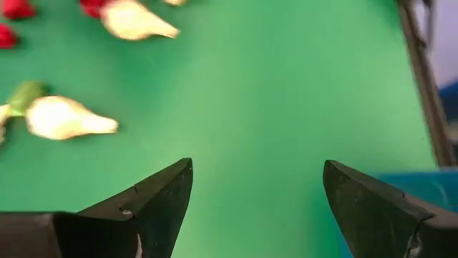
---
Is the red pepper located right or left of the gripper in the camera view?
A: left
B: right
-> A: left
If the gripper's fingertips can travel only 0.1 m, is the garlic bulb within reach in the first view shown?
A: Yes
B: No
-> B: No
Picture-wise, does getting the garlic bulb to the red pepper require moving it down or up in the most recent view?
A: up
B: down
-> A: up
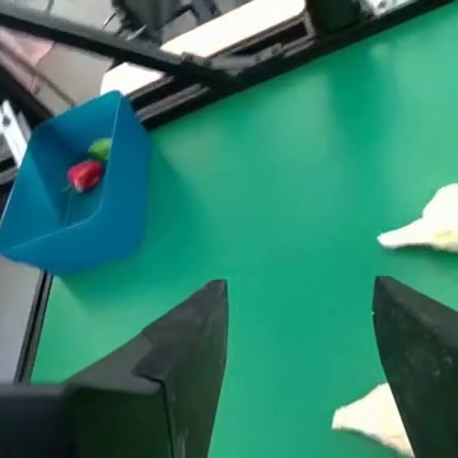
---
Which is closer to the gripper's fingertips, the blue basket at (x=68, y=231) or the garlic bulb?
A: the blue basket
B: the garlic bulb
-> B: the garlic bulb
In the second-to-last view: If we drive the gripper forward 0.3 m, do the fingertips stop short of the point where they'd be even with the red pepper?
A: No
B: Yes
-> A: No
